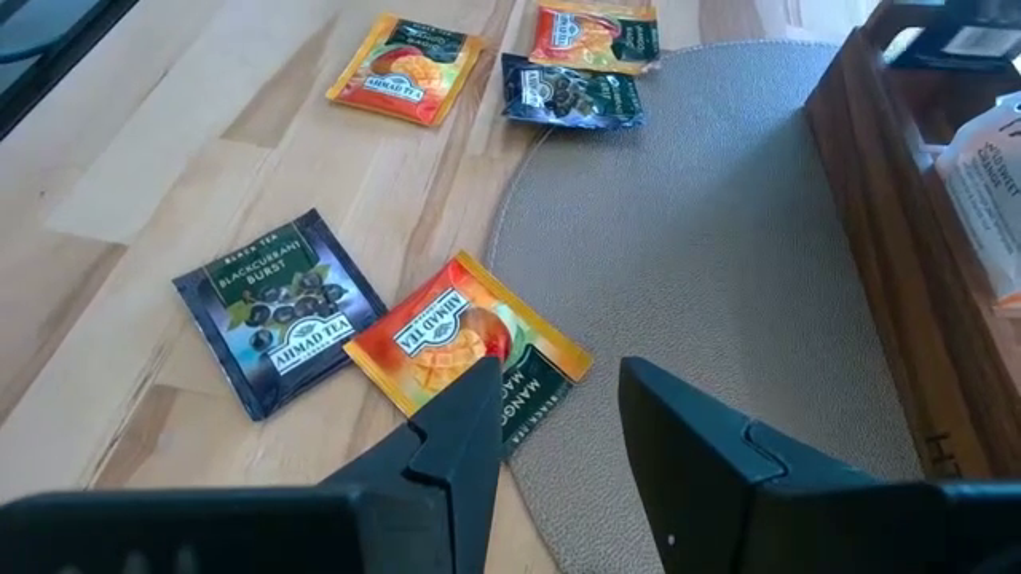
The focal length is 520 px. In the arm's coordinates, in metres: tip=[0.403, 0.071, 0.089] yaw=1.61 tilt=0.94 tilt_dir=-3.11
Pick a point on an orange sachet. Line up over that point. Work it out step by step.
Orange sachet: pixel (465, 342)
Spot straight below the gripper: (546, 481)
Offset right in the picture ≈ -0.032 m
Offset up in the picture ≈ 0.051 m
Picture right, in the arm's axes = (cos(yaw), sin(yaw)) = (cos(1.61), sin(1.61)) = (-0.039, 0.999)
Picture up, in the arm's axes = (-sin(yaw), cos(yaw)) = (-0.999, -0.039)
Move = offset right × picture right + offset up × picture up = -0.032 × (-0.039, 0.999) + 0.051 × (-0.999, -0.039) = (-0.050, -0.034) m
Goal = tip + move = (0.403, 0.071) + (-0.050, -0.034) = (0.353, 0.037) m
Length of the move = √((-0.050)² + (-0.034)²) = 0.060 m
Lined up already (within 0.02 m)? 0.060 ≥ 0.02, so no
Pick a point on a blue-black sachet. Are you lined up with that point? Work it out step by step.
Blue-black sachet: pixel (275, 334)
Spot straight below the gripper: (546, 481)
Offset right in the picture ≈ -0.108 m
Offset up in the picture ≈ 0.053 m
Picture right, in the arm's axes = (cos(yaw), sin(yaw)) = (cos(1.61), sin(1.61)) = (-0.039, 0.999)
Picture up, in the arm's axes = (-sin(yaw), cos(yaw)) = (-0.999, -0.039)
Move = offset right × picture right + offset up × picture up = -0.108 × (-0.039, 0.999) + 0.053 × (-0.999, -0.039) = (-0.049, -0.110) m
Goal = tip + move = (0.403, 0.071) + (-0.049, -0.110) = (0.354, -0.039) m
Length of the move = √((-0.049)² + (-0.110)²) = 0.120 m
Lined up (within 0.02 m)? 0.120 ≥ 0.02, so no
